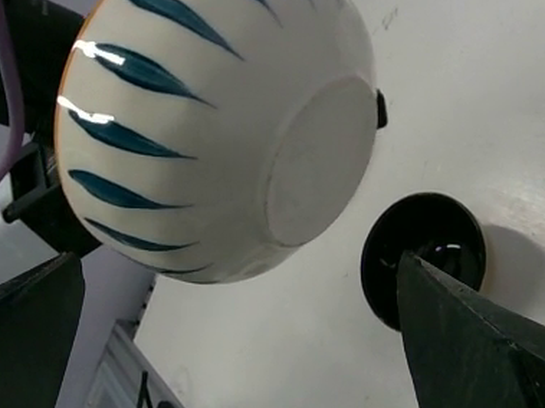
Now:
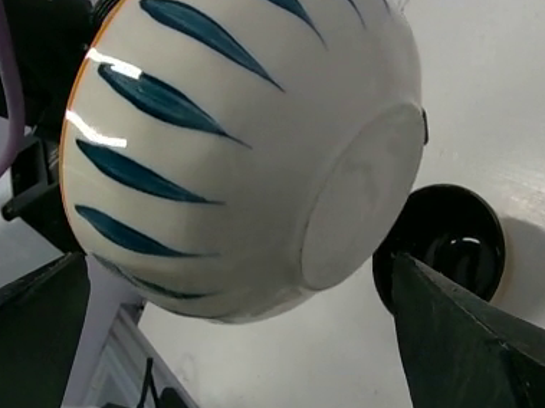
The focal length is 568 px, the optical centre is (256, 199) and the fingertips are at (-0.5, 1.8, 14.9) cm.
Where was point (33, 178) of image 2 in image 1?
[32, 183]
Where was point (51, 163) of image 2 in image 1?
[49, 168]
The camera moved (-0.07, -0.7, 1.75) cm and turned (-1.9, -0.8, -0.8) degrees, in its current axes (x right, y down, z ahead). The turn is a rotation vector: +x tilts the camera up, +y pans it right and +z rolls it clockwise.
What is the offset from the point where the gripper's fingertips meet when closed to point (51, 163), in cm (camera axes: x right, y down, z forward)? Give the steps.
In image 1: (49, 168)
Lens distortion: too large to triangulate
Depth by eye ≈ 32.6 cm
Right of the camera = (x − centre x) × depth ÷ focal length = (51 − 256) × 32.6 ÷ 568 = -11.8 cm
Down from the camera = (y − centre y) × depth ÷ focal length = (163 − 199) × 32.6 ÷ 568 = -2.1 cm
Offset = (right, down, depth) − fingertips = (-11.8, -2.1, 32.6) − (-0.5, 1.8, 14.9) = (-11.3, -3.9, 17.7) cm
Between the fingers? no
